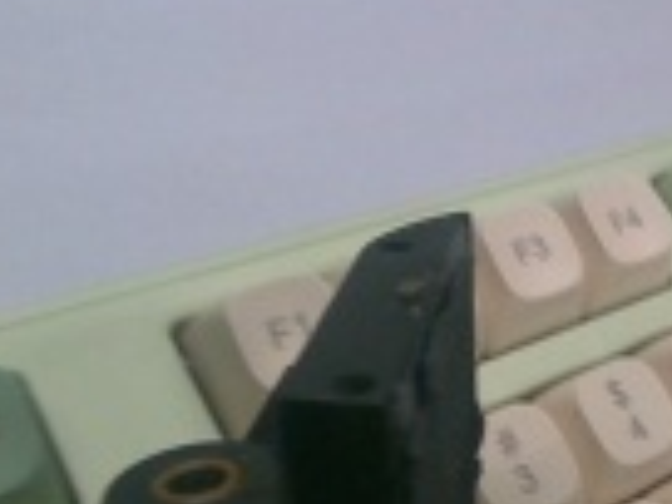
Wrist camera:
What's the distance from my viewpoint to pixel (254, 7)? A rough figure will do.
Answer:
0.24 m.
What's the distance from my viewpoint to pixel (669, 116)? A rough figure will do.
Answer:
0.24 m.
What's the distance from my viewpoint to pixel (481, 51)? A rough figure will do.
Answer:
0.24 m.
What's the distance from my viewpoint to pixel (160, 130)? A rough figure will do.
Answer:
0.21 m.
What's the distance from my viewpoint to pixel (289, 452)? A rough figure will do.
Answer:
0.08 m.
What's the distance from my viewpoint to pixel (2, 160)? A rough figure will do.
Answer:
0.20 m.
